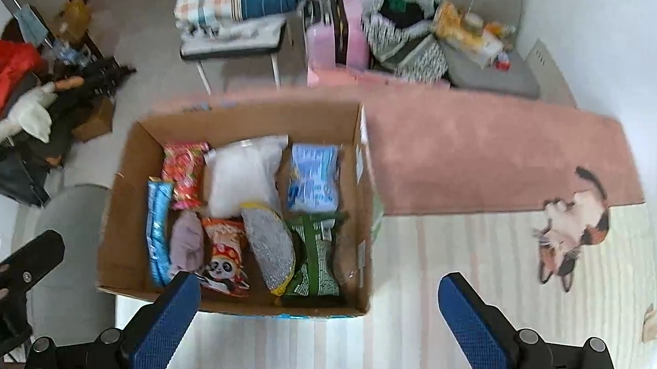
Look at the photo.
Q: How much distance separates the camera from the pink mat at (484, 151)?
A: 42.4 cm
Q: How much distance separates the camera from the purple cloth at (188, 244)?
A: 34.3 cm
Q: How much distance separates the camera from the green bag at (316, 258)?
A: 32.0 cm
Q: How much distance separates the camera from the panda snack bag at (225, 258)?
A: 34.3 cm
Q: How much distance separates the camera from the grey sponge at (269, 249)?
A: 33.0 cm
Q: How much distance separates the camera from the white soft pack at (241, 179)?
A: 36.3 cm
